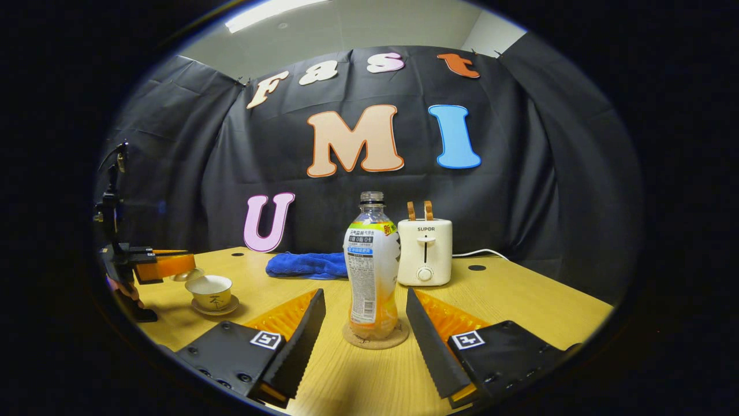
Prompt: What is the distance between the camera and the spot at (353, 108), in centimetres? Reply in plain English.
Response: Relative to the camera, the spot at (353, 108) sits at a depth of 78.5 centimetres.

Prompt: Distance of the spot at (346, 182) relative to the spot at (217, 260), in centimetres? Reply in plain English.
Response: The actual distance between the spot at (217, 260) and the spot at (346, 182) is close to 68.3 centimetres.

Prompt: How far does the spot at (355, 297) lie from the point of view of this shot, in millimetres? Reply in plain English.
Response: The range from the camera to the spot at (355, 297) is 195 millimetres.

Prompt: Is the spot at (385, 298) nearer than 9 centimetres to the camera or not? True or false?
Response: false

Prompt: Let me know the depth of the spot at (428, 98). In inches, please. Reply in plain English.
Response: Seen from the camera, the spot at (428, 98) lies at a depth of 29.5 inches.

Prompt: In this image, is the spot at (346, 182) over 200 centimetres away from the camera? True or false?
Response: false

